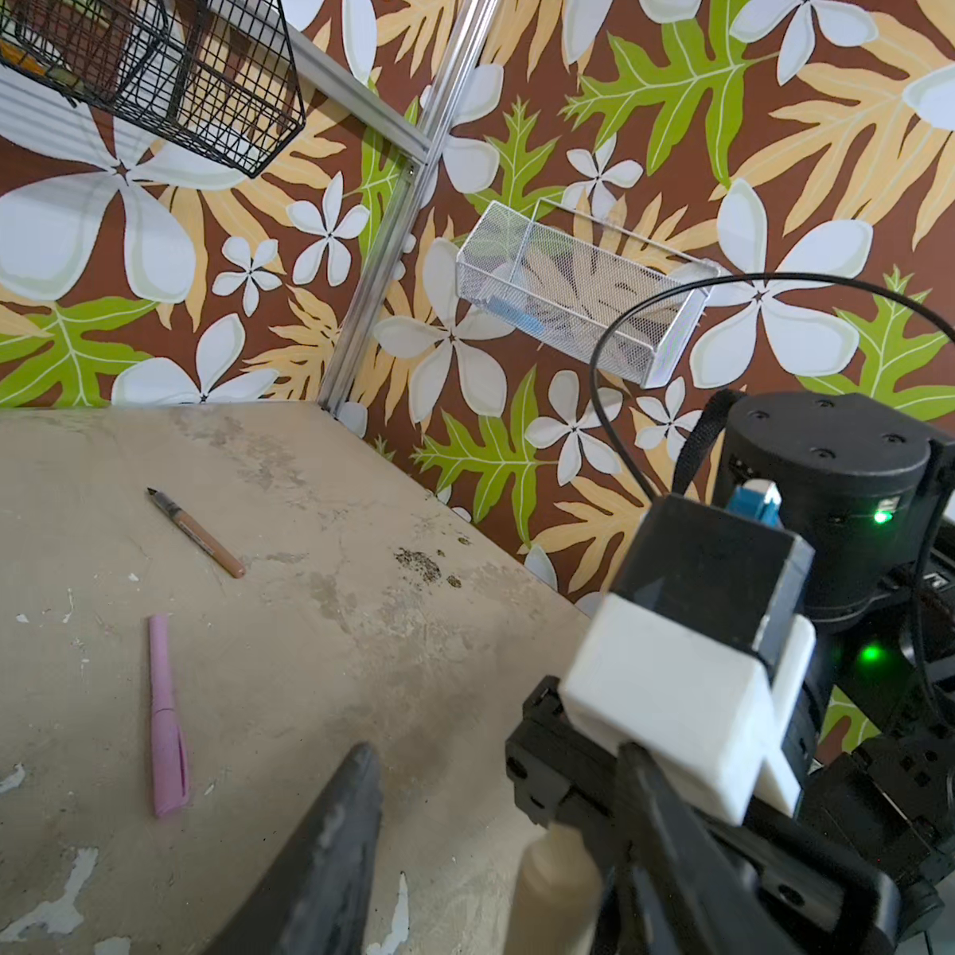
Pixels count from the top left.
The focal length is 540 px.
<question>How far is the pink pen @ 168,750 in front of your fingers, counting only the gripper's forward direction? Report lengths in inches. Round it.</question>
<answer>6 in.</answer>
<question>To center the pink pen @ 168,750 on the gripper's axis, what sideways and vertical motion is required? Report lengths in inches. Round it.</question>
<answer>7 in to the left, 7 in down.</answer>
